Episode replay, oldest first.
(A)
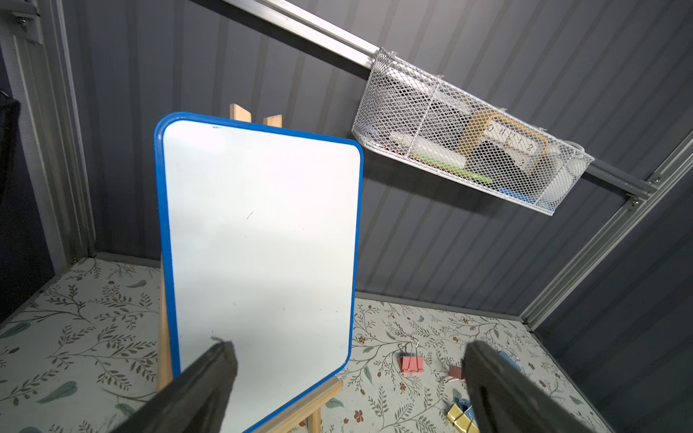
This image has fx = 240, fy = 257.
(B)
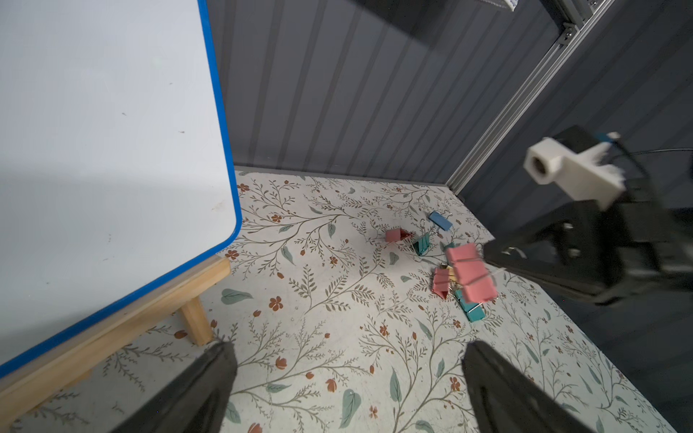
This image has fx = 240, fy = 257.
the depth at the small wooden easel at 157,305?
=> 0.156 m
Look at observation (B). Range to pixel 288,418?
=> 0.217 m
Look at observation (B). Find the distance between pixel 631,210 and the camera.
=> 0.170 m
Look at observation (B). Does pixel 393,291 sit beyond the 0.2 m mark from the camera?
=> Yes
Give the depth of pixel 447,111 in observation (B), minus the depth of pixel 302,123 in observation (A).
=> 0.160 m
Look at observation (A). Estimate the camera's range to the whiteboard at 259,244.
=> 0.237 m
